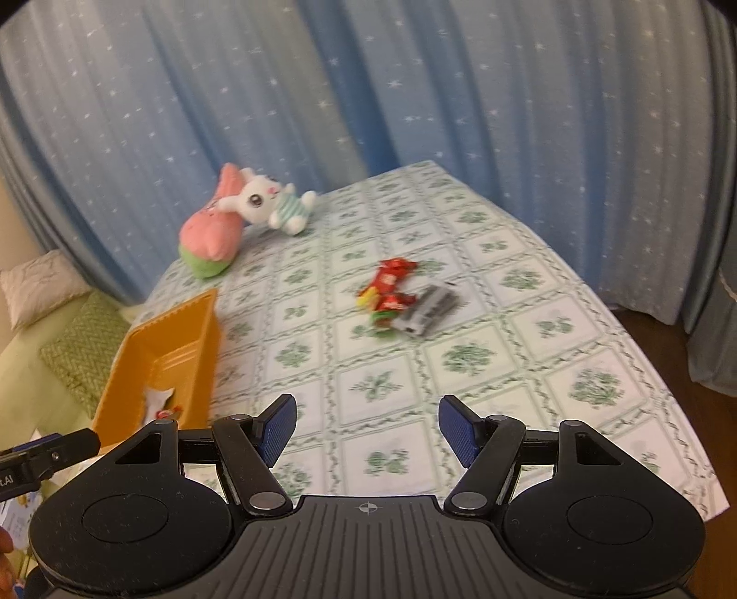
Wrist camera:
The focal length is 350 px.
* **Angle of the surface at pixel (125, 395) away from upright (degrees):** 13 degrees
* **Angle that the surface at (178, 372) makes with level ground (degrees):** 1 degree
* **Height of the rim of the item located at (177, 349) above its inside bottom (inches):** 2.5 inches
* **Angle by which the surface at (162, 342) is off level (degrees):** 74 degrees
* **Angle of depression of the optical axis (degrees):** 37 degrees
